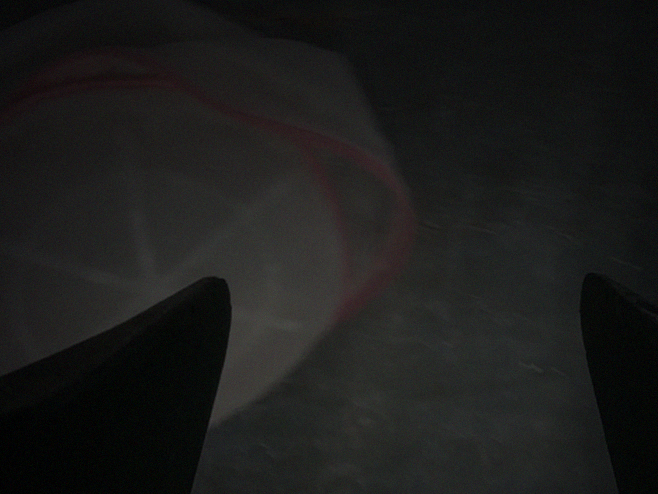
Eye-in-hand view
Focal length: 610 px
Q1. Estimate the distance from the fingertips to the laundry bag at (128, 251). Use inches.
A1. around 4.7 in

